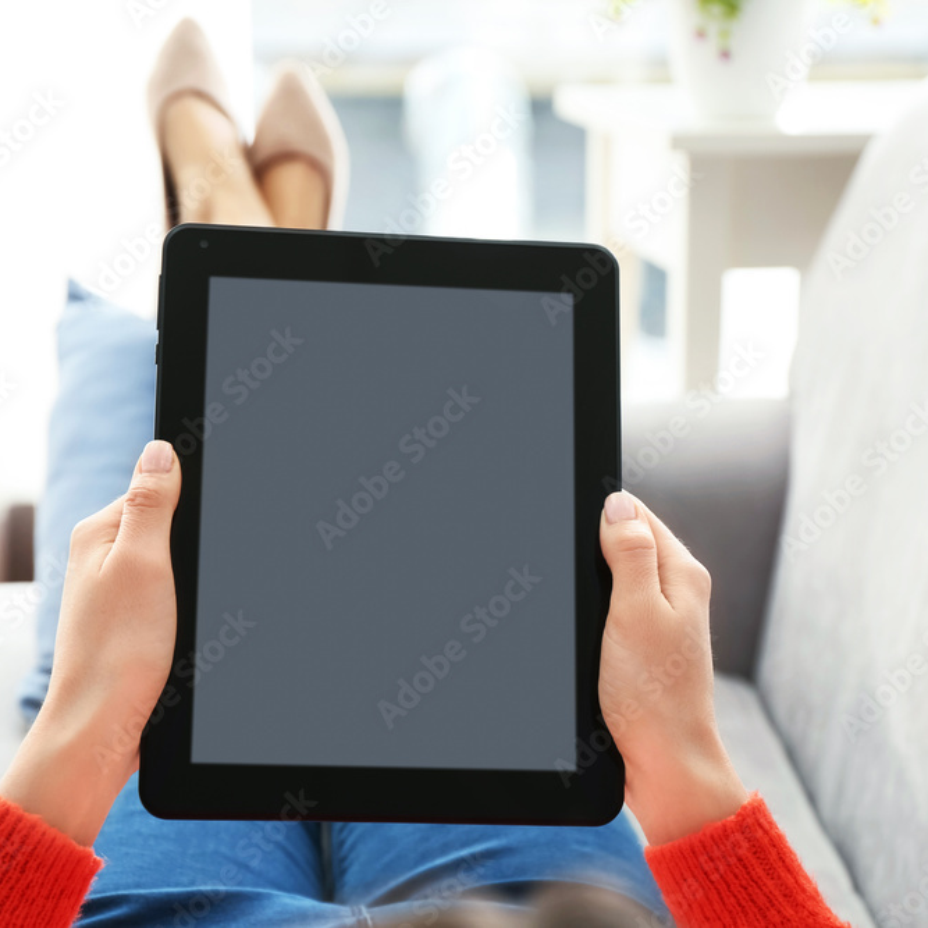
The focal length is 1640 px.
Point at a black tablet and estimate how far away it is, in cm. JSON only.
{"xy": [386, 526], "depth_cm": 67.7}
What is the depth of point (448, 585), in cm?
67.7
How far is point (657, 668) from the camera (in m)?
0.66
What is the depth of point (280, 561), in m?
0.67
